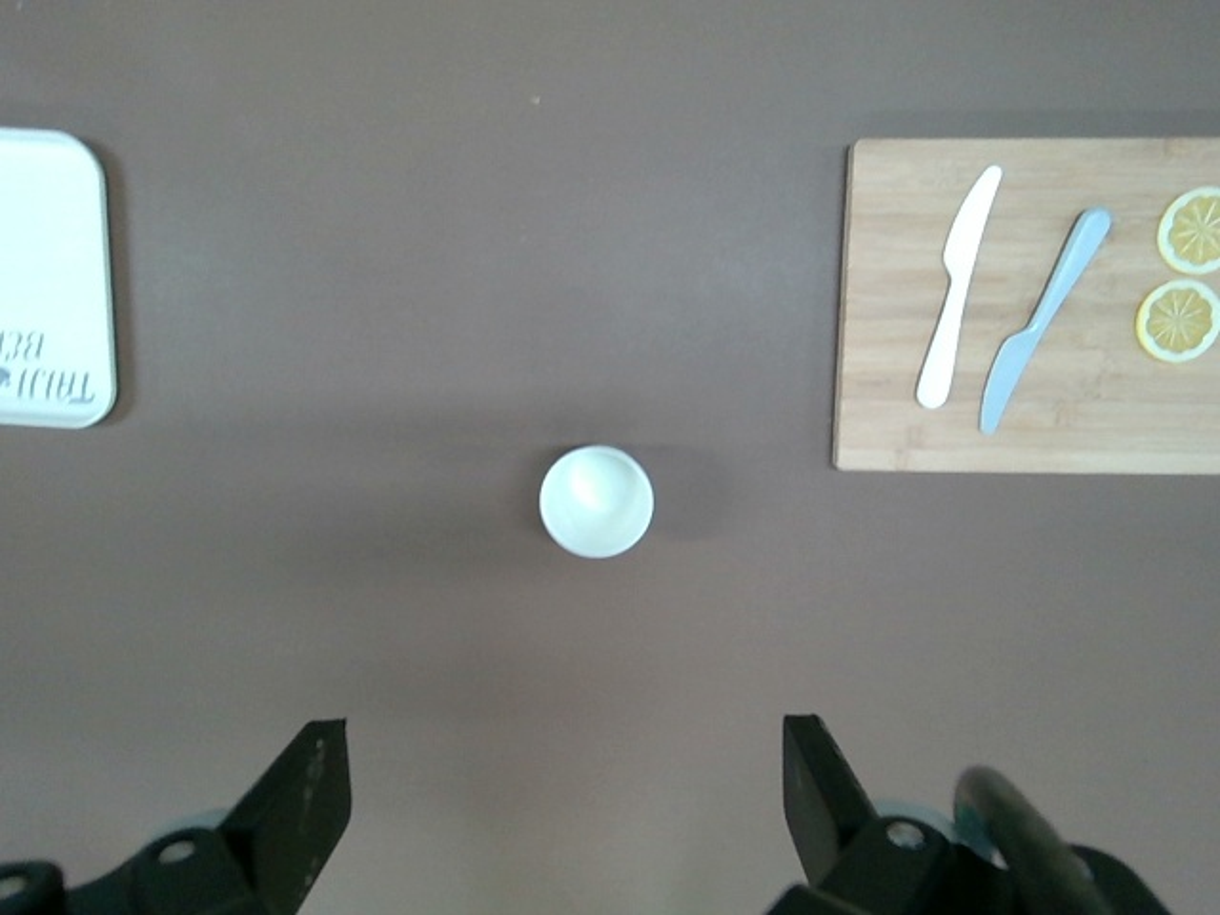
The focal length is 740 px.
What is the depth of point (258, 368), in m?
0.575
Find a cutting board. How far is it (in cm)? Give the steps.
Position in the image: (1095, 408)
Opposite edges: (1027, 140), (1027, 471)
Span in the image = 471 - 140 = 331 px
Real span ≈ 24.2 cm
Depth = focal length · real span / span in the image = 740 · 24.2 / 331 = 54.1 cm
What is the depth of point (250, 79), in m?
0.539
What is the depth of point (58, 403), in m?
0.577
